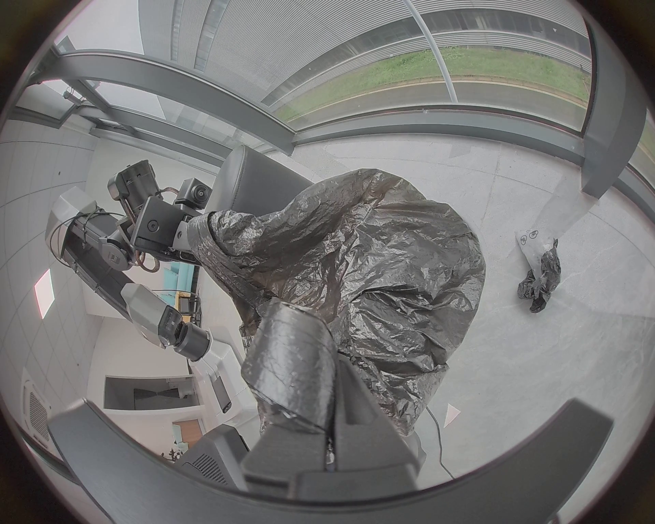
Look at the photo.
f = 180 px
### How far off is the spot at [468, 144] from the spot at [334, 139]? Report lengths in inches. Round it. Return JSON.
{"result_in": 26}

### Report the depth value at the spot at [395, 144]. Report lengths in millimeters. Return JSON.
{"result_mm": 574}

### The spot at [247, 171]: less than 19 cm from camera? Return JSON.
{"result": false}

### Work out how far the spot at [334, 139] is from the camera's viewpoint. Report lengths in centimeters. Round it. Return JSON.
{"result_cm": 82}

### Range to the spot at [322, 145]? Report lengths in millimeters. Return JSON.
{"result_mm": 881}

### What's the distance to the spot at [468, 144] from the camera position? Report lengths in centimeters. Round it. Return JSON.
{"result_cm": 39}

